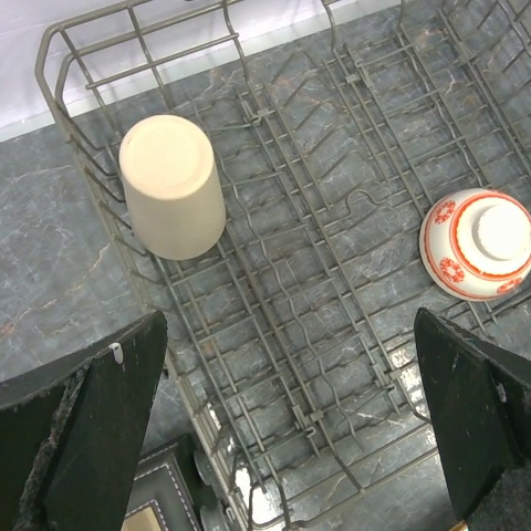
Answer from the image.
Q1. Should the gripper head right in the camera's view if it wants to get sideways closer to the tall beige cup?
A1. no

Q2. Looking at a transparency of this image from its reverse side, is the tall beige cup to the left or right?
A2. right

